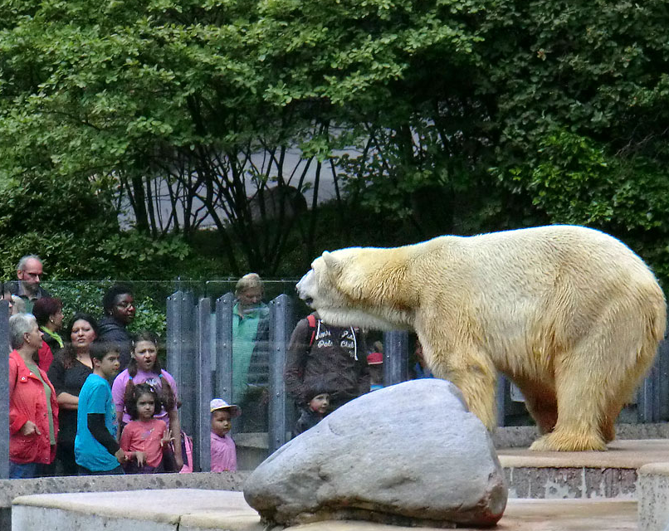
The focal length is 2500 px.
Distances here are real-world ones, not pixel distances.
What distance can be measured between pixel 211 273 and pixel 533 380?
15.8 metres

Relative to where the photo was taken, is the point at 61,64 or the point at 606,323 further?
the point at 61,64

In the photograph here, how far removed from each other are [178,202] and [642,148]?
29.9 feet

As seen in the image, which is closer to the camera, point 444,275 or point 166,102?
point 444,275

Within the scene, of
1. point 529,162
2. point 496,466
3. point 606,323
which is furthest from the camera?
point 529,162

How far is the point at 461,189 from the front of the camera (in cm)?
2940

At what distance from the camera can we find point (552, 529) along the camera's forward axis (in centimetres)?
1056

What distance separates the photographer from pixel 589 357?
15.3 m

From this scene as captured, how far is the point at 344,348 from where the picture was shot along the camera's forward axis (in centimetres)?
1937

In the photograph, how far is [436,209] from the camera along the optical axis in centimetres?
3112

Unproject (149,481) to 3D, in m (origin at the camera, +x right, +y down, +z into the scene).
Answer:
(-1.28, 1.50, 17.32)

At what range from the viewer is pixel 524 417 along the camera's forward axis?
23.8m

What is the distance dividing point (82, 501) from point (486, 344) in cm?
350

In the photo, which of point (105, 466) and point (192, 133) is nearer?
point (105, 466)

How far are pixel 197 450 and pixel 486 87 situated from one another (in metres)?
11.2

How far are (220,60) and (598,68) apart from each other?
4158mm

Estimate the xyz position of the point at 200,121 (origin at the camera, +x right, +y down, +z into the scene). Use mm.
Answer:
(-1582, -1699, 29514)

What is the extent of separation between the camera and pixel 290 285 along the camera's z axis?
19967 millimetres

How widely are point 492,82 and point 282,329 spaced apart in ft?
32.7

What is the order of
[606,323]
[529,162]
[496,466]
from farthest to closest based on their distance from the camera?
[529,162] → [606,323] → [496,466]

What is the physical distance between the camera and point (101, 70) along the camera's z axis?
90.8 ft

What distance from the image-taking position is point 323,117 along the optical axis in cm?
2958

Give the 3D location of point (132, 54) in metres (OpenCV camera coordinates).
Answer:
(-2.21, -2.31, 27.31)
